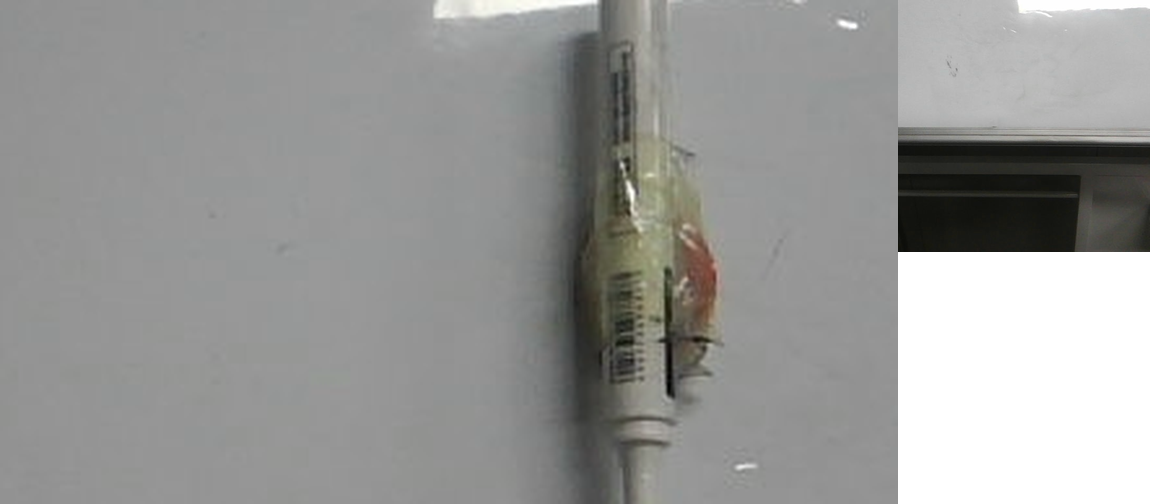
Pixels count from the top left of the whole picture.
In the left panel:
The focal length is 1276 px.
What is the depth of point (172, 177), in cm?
29.7
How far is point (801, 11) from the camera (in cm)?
30.4
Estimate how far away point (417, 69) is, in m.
0.302
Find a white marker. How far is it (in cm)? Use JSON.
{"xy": [636, 256], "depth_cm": 26.6}
